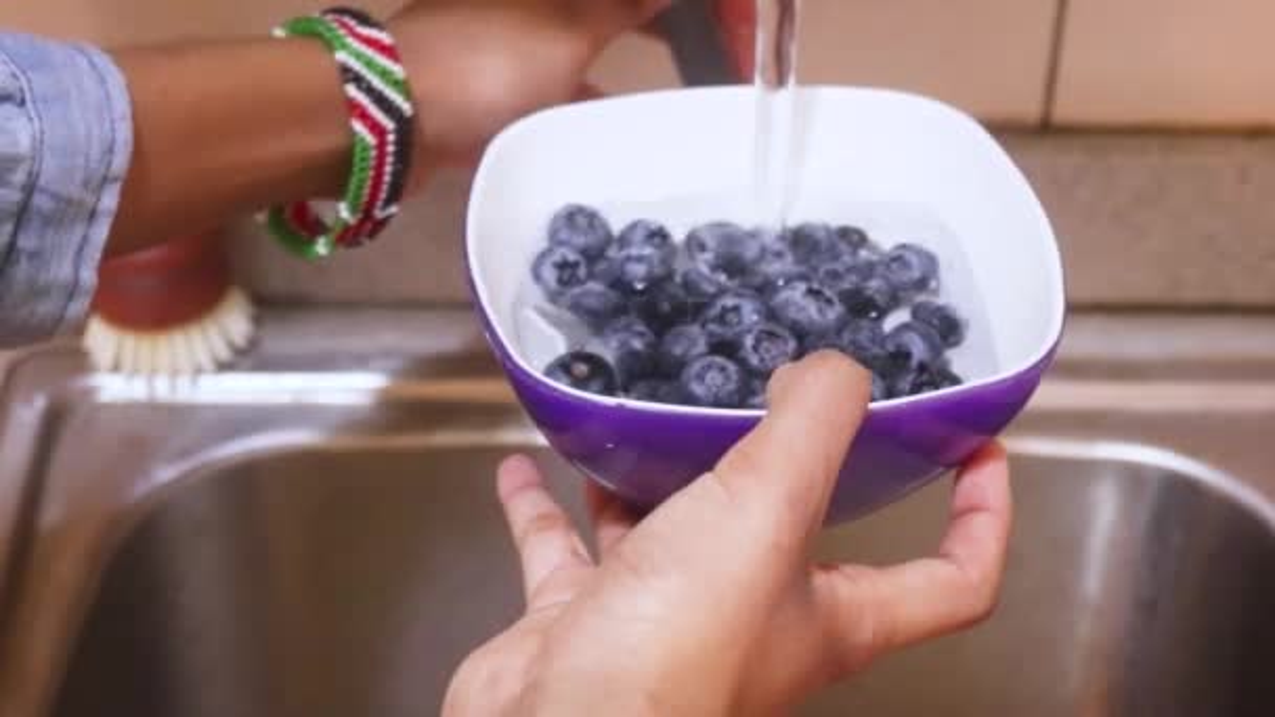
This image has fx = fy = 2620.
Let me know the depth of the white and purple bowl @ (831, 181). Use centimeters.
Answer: Approximately 69.4 centimeters
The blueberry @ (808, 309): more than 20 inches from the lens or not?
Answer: Yes
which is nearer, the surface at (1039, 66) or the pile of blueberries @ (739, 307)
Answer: The pile of blueberries @ (739, 307)
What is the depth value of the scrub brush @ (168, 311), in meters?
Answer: Approximately 0.772 meters
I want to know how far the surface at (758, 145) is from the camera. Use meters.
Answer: Approximately 0.689 meters
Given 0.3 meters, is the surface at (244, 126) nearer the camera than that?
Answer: No
